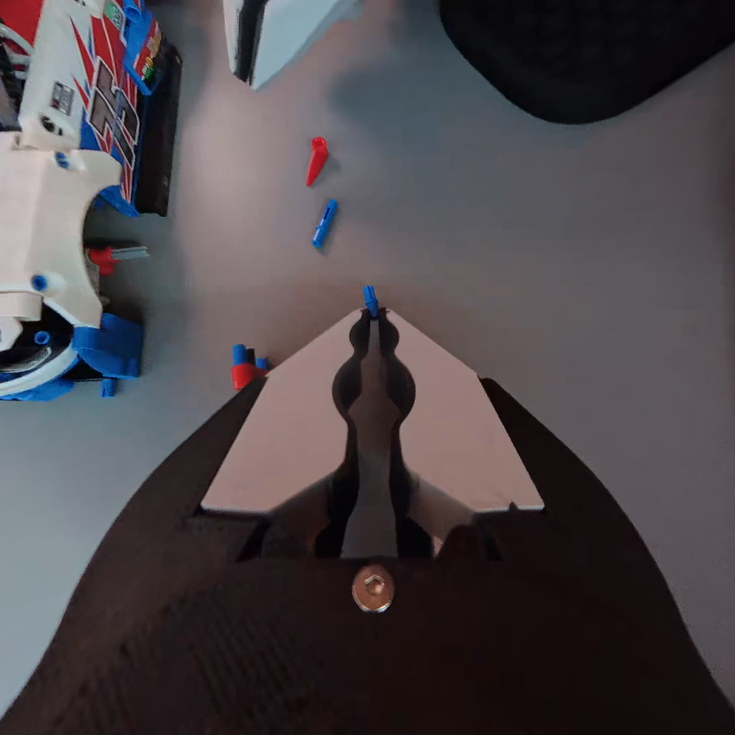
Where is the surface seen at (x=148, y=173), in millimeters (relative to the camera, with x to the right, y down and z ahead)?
(-107, -95, 170)

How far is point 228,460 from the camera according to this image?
7.5 cm

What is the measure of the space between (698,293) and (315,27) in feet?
0.64

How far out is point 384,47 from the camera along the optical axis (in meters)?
0.18

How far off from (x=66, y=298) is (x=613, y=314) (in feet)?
0.72

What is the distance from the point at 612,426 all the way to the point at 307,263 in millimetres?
152

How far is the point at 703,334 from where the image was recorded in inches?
6.02

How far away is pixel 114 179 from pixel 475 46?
18.4cm

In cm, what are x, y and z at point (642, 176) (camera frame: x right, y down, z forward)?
(13.6, -9.4, 16.6)

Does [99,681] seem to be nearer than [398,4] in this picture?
Yes

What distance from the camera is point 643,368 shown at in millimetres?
152

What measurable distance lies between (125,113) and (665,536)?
0.30 metres

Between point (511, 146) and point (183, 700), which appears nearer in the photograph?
point (183, 700)

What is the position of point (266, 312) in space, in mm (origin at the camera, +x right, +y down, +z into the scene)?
(-46, -26, 163)

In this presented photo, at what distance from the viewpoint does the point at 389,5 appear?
188 millimetres

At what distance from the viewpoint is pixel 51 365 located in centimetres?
13.3

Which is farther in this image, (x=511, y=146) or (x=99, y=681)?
(x=511, y=146)

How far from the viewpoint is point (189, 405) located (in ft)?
0.52

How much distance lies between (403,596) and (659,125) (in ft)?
0.80

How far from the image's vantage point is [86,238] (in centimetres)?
17.2

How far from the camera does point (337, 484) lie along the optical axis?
0.07 meters
